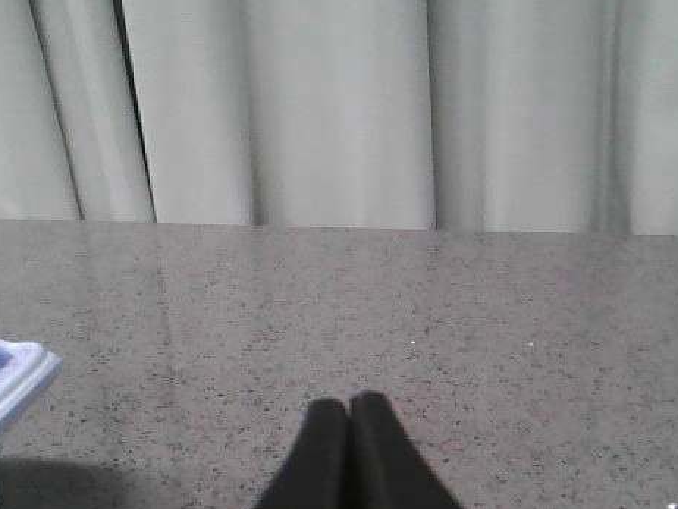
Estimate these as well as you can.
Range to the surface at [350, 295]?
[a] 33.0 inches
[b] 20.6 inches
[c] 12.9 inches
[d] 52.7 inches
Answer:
b
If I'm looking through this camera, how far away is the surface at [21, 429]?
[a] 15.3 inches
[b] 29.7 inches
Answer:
a
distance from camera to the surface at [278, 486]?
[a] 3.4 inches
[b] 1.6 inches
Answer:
a
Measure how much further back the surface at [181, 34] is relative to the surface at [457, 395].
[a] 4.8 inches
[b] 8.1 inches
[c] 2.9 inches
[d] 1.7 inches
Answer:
b
